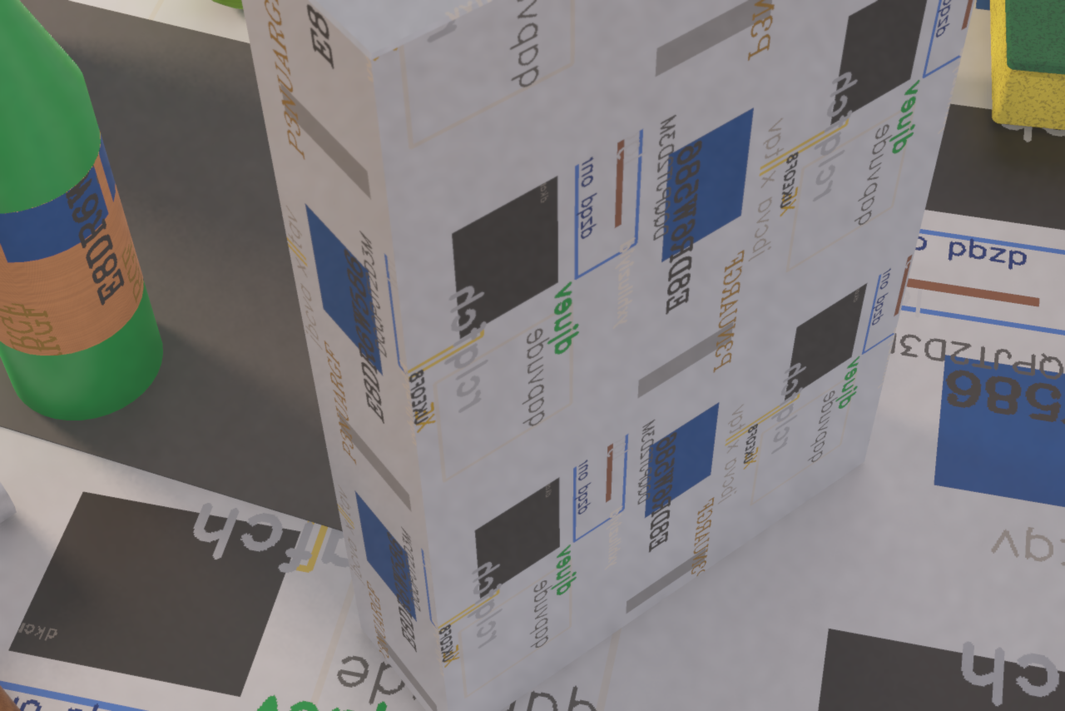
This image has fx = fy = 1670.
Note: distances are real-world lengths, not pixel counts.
Query: Checking: how far is the spot at pixel (876, 9) from the spot at pixel (288, 277)?
Result: 0.327m
Query: the depth at the spot at pixel (666, 564)?
Result: 0.575m
Query: Could you figure out which of the spot at pixel (626, 630) and the spot at pixel (876, 9) is farther away?
Result: the spot at pixel (626, 630)
Query: Say which is more distant from the camera: the spot at pixel (288, 277) or the spot at pixel (679, 375).
Result: the spot at pixel (288, 277)
Query: Determine whether the spot at pixel (331, 171) is located at a distance greater than 0.91m from the camera. Return a boolean.
Result: false
Query: So how far away from us is the spot at pixel (683, 633) in this picture?
Result: 0.584m
Query: How far is it from the spot at pixel (626, 630) over to the spot at pixel (683, 633)?
Result: 0.020m
